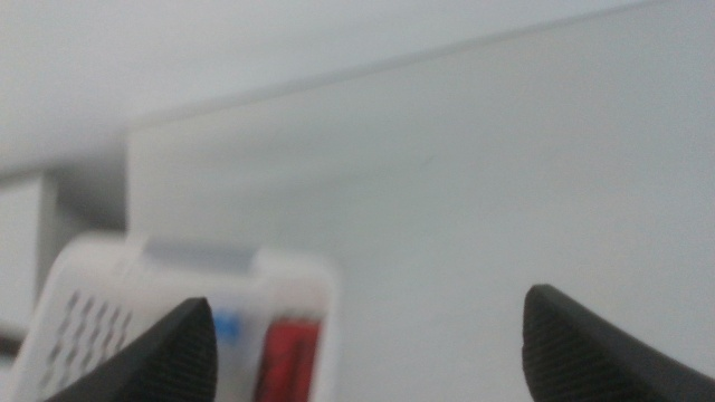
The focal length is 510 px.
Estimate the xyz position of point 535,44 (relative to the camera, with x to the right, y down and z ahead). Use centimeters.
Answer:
(18.9, -16.6, 53.8)

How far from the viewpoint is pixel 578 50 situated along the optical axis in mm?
528

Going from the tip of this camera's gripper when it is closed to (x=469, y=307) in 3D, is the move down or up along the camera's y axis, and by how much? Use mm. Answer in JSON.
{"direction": "down", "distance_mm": 59}

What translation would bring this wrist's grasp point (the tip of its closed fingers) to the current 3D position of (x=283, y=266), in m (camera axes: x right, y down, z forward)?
(-0.050, 0.010, 0.196)

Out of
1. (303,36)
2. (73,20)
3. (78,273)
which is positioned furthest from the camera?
(303,36)

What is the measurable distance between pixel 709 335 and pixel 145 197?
0.524m

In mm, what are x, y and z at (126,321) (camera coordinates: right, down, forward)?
(-174, 91, 385)

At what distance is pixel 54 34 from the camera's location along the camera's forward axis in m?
0.413

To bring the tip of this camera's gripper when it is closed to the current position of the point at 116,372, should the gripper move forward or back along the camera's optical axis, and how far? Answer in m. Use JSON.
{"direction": "back", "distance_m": 0.035}

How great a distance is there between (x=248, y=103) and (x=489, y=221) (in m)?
0.285

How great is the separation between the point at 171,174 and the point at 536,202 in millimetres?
369

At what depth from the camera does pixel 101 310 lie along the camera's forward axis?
356mm

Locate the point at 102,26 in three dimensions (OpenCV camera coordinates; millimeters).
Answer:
(-208, -143, 415)

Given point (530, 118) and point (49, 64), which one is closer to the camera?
point (49, 64)

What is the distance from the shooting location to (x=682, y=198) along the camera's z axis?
1.463 feet

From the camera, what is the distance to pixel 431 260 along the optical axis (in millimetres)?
453

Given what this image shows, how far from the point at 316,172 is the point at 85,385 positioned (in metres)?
0.436

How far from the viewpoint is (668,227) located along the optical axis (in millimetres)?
436

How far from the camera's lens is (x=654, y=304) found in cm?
40.9

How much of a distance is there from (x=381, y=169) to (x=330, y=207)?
0.064 m

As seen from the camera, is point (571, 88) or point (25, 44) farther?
point (571, 88)

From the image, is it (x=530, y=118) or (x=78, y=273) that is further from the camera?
(x=530, y=118)

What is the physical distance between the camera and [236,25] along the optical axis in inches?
17.39

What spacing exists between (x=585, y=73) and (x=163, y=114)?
44.2 cm

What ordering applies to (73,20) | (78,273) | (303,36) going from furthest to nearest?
(303,36) → (73,20) → (78,273)

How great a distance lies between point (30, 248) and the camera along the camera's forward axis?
525mm

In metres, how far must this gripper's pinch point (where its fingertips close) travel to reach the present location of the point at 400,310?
0.325
